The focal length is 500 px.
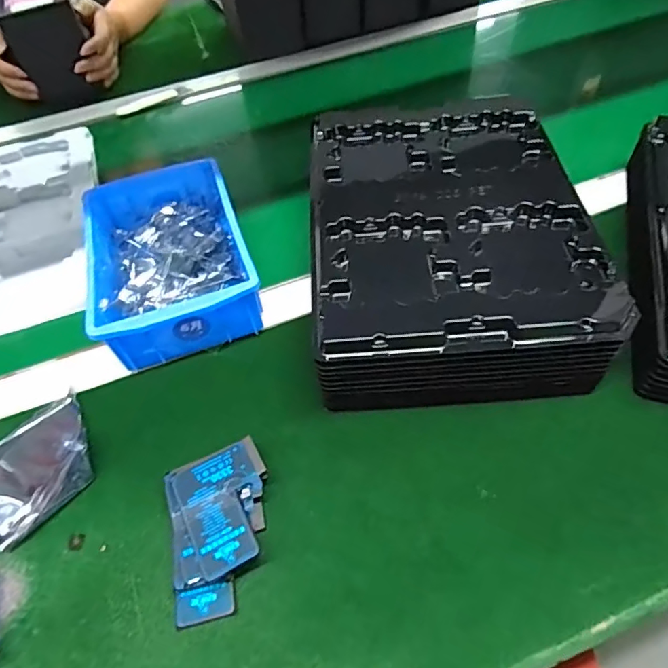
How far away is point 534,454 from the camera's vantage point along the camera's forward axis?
13.68 inches

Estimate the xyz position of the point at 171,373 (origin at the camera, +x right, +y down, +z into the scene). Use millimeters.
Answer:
(-135, 33, 413)

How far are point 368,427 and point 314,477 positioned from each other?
2.17 inches

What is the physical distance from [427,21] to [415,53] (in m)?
0.099

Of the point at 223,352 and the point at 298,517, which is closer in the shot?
the point at 298,517

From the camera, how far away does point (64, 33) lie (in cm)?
67.0

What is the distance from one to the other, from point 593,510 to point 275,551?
0.209 metres

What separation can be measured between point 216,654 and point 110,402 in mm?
205

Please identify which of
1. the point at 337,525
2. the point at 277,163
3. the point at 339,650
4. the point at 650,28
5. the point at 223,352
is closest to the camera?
the point at 339,650

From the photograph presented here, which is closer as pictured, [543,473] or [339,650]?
[339,650]

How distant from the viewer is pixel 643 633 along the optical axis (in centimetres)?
88.1

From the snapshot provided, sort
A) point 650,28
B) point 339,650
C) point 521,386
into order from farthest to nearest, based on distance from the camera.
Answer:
point 650,28, point 521,386, point 339,650

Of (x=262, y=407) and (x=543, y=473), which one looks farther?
(x=262, y=407)

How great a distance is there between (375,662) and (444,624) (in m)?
0.045

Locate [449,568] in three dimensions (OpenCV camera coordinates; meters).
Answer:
(0.071, 0.144, 0.305)

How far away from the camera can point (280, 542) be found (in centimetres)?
32.7

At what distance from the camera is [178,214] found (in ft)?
1.587

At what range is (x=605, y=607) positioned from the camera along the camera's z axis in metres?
0.288

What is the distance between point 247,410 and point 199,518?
0.095 meters

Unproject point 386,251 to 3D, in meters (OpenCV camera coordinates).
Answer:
(0.042, -0.066, 0.399)

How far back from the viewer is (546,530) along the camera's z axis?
0.317m

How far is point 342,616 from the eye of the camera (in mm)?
295

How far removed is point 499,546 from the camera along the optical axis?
1.025 feet
